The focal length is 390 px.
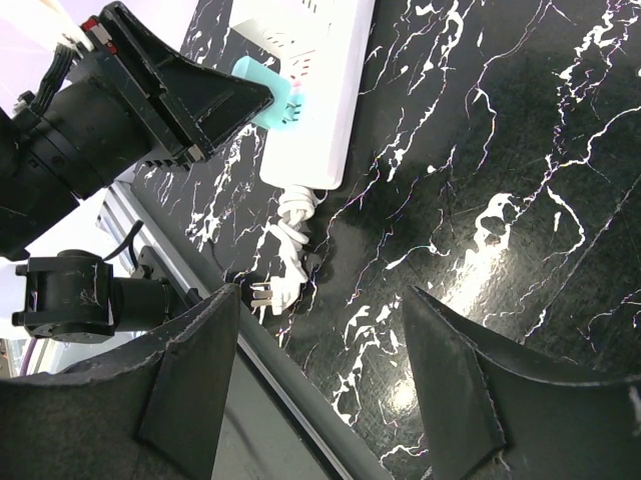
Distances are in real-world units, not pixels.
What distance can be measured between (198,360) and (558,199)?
0.217 m

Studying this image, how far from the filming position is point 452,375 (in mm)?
92

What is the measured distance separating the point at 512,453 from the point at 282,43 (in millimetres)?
349

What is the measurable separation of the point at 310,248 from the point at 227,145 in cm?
19.1

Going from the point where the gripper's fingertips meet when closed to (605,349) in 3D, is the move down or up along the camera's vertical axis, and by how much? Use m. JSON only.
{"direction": "down", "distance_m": 0.036}

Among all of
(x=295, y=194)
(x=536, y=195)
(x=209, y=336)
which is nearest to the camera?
(x=209, y=336)

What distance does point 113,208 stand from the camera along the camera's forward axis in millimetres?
651

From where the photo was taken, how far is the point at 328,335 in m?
0.321

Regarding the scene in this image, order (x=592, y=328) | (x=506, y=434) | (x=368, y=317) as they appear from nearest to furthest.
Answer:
(x=506, y=434) < (x=592, y=328) < (x=368, y=317)

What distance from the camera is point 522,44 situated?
252mm

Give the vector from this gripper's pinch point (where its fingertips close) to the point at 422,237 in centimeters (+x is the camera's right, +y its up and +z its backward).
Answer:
(7.1, 2.4, -13.0)

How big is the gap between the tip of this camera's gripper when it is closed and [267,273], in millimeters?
238

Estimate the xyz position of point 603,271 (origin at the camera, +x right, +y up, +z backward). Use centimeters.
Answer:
(14.9, -1.5, -20.7)

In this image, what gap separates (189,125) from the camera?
9.69 inches

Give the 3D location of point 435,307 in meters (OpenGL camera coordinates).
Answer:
(0.033, -0.019, -0.116)

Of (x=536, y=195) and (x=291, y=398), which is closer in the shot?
(x=536, y=195)

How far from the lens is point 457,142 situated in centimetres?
27.2

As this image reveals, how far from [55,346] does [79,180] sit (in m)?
0.683

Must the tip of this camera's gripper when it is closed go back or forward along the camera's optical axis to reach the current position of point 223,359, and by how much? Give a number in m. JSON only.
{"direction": "back", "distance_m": 0.025}

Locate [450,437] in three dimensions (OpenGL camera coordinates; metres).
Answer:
(0.030, -0.047, -0.094)

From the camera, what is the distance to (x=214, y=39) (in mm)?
514

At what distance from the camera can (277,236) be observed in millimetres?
353

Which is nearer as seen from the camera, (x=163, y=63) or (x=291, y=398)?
(x=163, y=63)

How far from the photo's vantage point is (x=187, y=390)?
9.2 cm

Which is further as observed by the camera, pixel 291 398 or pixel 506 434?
pixel 291 398

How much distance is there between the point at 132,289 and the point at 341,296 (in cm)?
25.7

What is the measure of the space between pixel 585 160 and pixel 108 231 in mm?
666
